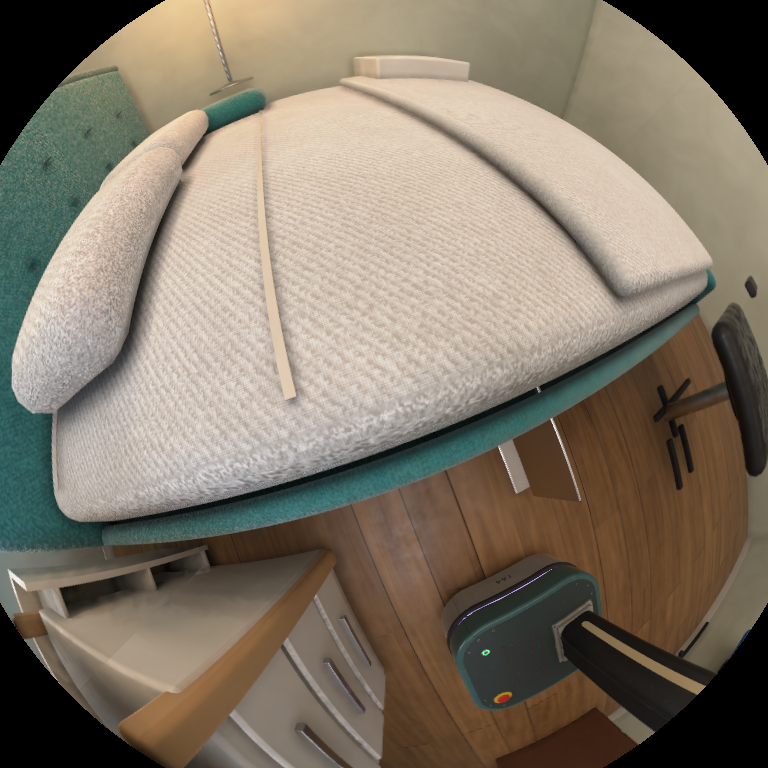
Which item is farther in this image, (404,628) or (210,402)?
(404,628)

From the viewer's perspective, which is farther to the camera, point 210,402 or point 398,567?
point 398,567

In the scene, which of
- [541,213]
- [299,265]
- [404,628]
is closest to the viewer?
[299,265]

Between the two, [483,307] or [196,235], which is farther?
[196,235]

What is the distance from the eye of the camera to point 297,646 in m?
0.258

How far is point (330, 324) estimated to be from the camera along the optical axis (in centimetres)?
26.5

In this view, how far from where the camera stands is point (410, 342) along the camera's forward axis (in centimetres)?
25.6

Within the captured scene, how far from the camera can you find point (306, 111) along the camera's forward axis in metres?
0.573

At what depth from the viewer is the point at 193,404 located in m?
0.243

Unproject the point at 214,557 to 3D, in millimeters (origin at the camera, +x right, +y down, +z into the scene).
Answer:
(-560, 573, 622)

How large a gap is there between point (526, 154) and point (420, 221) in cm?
32.1

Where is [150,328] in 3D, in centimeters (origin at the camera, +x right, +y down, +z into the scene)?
(-34.5, -8.2, 28.0)

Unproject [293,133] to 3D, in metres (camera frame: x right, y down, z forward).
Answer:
(-0.253, -0.699, 0.477)

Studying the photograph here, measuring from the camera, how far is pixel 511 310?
266 mm

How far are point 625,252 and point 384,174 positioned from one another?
0.411 meters

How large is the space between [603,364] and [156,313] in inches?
30.77

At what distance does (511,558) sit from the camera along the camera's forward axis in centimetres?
61.1

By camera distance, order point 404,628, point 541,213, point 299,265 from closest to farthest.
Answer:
point 299,265 < point 541,213 < point 404,628

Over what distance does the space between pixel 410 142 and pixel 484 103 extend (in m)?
0.499

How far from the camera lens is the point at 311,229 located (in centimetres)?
31.5

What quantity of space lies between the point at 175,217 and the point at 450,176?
57.6 cm

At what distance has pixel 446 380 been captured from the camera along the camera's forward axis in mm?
251

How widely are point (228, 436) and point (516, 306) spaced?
0.340 m
